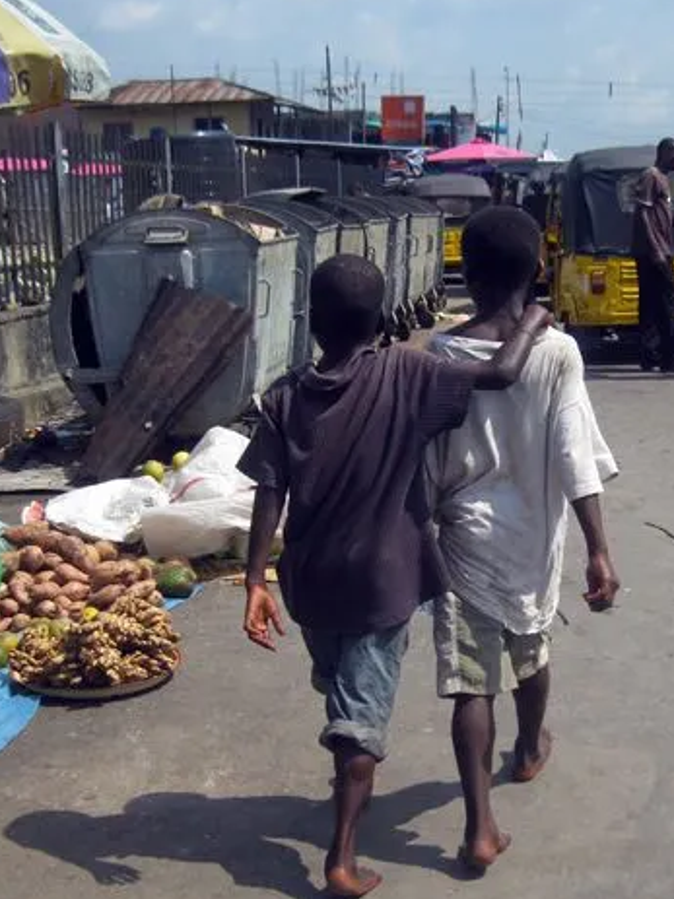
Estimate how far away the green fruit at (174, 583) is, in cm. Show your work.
Edges: (156, 580), (197, 580)
Real size ≈ 18.0 cm
Size in pixels = 197 - 156 = 41 px
Focal length ≈ 1460 px
Distance from the camera = focal length × real size / size in pixels = 1460 × 18.0 / 41 = 641.0 cm
